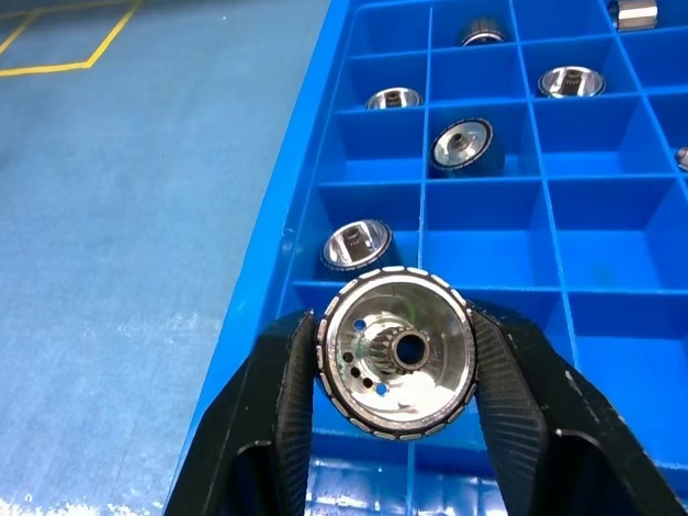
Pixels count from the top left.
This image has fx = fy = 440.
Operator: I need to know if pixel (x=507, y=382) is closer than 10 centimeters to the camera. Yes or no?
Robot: Yes.
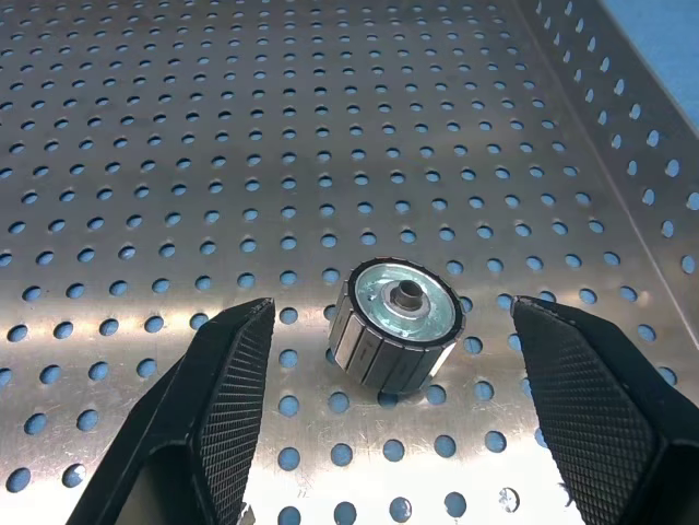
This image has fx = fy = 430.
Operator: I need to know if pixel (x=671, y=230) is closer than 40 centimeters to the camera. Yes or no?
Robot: Yes.
